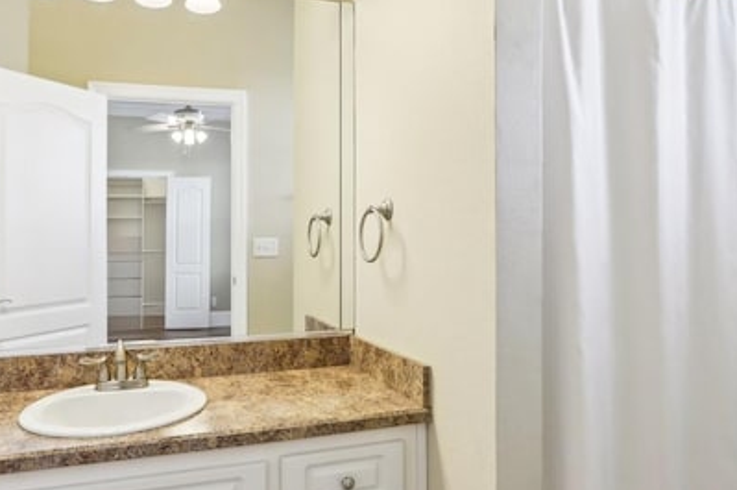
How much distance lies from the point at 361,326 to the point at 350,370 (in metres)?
0.15

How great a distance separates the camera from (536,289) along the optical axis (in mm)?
1259

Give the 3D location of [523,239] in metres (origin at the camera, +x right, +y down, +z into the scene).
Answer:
(0.33, -0.01, 1.24)

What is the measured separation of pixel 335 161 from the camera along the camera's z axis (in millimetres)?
1916

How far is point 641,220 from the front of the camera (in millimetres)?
1451

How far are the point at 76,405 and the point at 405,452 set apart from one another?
90 cm

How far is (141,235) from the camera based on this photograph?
5.56 feet

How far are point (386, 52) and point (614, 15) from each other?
0.60m

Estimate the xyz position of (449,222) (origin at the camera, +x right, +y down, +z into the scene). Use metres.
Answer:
(0.19, -0.06, 1.37)

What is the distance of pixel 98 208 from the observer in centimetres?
165

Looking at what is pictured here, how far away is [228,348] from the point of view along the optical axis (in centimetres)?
176

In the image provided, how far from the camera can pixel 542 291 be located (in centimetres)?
131

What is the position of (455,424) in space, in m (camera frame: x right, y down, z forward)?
(0.20, 0.43, 1.37)

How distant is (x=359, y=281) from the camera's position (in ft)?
6.10

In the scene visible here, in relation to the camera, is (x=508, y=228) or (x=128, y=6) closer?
(x=508, y=228)

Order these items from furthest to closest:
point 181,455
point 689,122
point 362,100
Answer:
point 362,100
point 689,122
point 181,455

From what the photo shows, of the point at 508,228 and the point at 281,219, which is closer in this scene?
the point at 508,228

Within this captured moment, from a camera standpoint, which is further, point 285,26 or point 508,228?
point 285,26

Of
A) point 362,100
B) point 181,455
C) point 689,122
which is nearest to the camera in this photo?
point 181,455

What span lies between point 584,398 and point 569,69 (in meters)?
0.78

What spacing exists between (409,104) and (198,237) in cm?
81

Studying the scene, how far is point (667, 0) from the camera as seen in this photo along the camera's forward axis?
4.77ft

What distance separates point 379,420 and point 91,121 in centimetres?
125
